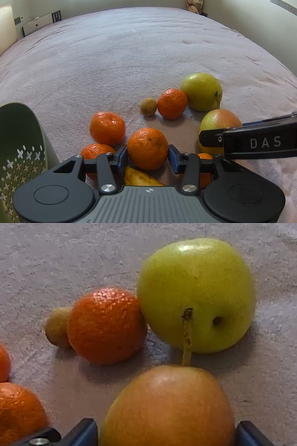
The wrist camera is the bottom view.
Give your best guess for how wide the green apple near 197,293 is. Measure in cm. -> 6.1 cm
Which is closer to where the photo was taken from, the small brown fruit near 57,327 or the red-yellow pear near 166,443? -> the red-yellow pear
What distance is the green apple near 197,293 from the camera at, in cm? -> 17.3 cm
